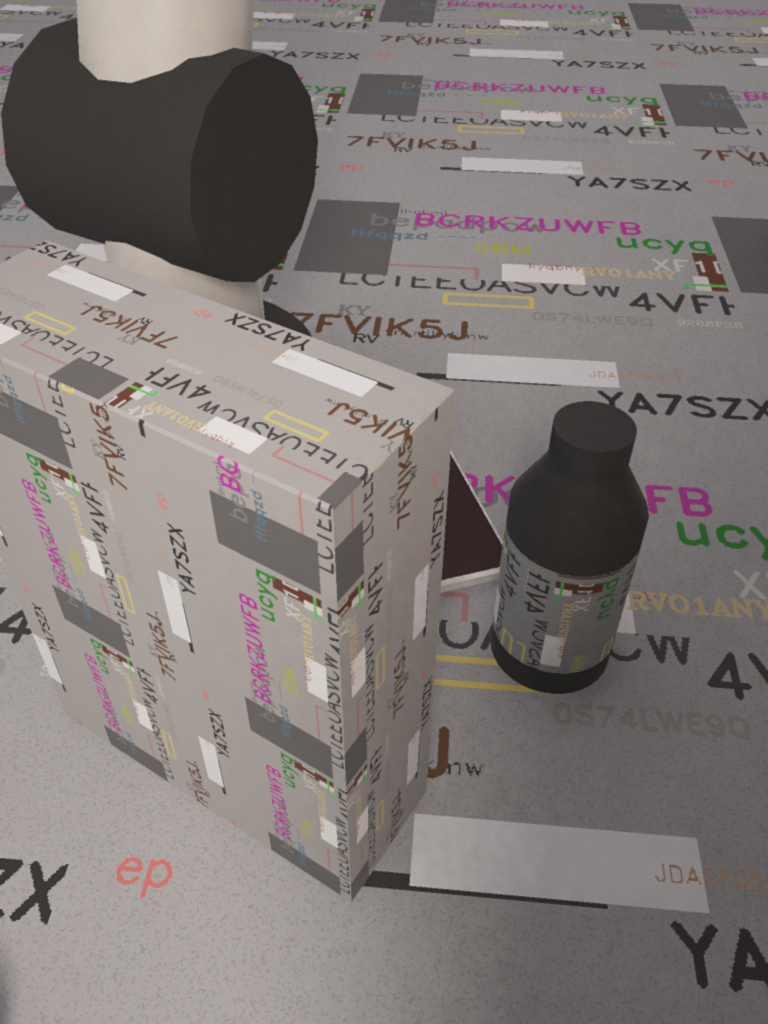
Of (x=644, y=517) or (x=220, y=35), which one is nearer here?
(x=644, y=517)

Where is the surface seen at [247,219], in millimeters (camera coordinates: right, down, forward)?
(-66, -141, 432)

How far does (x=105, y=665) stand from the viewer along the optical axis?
1.054 feet

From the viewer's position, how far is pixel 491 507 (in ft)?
1.571

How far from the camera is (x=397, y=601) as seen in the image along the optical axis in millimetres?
247

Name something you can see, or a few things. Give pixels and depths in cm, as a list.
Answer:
- bottle (569, 552): 33.3 cm

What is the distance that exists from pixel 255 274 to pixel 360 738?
27.3 cm

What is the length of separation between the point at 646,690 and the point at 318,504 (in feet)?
0.823

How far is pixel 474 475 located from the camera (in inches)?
19.60

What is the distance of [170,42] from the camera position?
15.31 inches

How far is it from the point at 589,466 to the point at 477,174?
0.554 m

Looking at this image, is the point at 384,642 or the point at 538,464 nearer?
the point at 384,642

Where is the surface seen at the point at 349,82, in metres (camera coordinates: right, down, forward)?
(-0.037, -0.465, 0.971)

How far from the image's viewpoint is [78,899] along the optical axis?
1.068ft

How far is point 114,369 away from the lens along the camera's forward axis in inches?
9.02

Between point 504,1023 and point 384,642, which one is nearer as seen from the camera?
point 384,642

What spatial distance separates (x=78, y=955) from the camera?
12.26 inches

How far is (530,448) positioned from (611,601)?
175 millimetres
